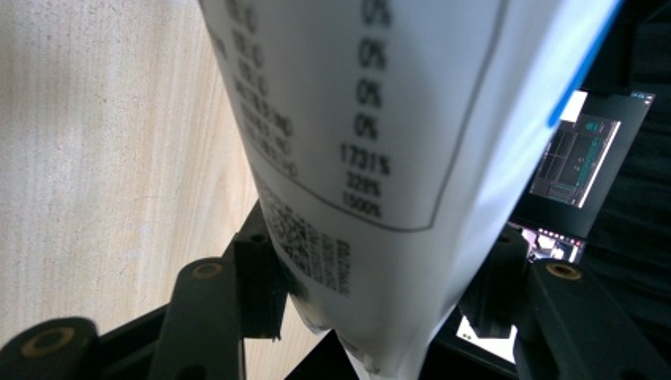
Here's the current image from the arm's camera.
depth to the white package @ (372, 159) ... 4.5 cm.
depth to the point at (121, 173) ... 16.1 cm.
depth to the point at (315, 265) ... 6.7 cm.
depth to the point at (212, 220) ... 22.4 cm.
